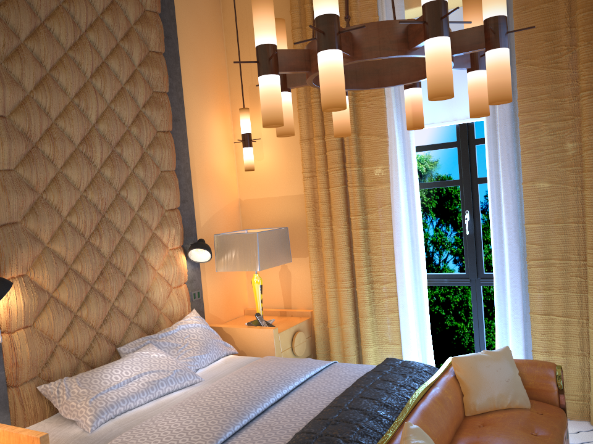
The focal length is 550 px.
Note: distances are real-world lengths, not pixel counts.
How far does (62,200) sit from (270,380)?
1641 mm

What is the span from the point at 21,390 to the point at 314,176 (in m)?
2.57

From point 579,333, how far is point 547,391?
75cm

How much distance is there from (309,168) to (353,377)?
6.00 feet

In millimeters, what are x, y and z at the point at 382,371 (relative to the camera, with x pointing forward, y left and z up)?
(3181, -504, -876)

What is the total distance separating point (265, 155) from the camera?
191 inches

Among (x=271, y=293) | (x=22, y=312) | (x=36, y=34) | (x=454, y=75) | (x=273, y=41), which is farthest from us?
(x=271, y=293)

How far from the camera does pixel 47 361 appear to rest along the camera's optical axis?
125 inches

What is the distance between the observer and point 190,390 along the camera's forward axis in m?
3.37

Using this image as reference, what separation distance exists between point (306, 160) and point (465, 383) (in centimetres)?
218

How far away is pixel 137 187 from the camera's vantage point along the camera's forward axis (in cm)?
381

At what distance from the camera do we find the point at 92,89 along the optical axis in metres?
3.54

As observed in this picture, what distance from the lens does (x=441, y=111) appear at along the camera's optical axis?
4301 millimetres

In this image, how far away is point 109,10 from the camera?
12.2 feet

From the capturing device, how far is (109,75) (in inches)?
144

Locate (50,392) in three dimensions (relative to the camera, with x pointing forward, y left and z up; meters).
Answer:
(3.04, 1.37, -0.95)

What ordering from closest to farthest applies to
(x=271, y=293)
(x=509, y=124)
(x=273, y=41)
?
(x=273, y=41)
(x=509, y=124)
(x=271, y=293)

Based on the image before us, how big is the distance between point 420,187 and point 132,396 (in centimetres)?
270

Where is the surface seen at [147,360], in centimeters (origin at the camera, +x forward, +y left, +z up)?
(342, 94, -87)

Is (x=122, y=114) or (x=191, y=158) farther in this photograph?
(x=191, y=158)

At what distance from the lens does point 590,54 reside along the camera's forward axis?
340 cm

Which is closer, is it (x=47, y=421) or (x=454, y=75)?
(x=47, y=421)

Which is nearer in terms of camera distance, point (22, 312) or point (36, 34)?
point (22, 312)
